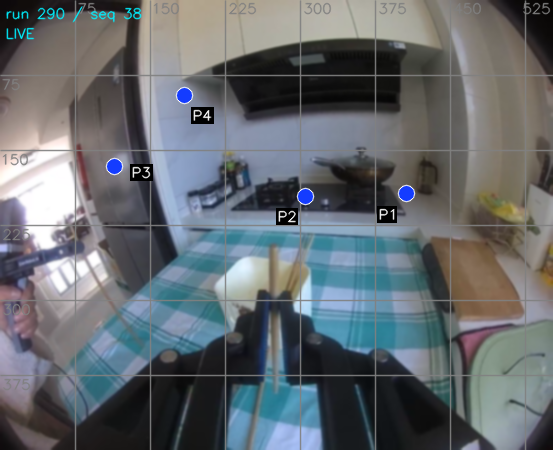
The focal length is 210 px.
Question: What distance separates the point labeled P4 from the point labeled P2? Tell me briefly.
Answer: Just about 838mm.

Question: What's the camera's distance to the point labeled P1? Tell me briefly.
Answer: That's 917mm.

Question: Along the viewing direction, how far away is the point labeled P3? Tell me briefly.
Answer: Maybe 923mm.

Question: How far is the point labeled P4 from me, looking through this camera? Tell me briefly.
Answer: Its depth is about 854mm.

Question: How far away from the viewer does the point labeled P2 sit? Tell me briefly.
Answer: Depth: 994mm.

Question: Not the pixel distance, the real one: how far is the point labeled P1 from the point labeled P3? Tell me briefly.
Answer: Just about 1613mm.

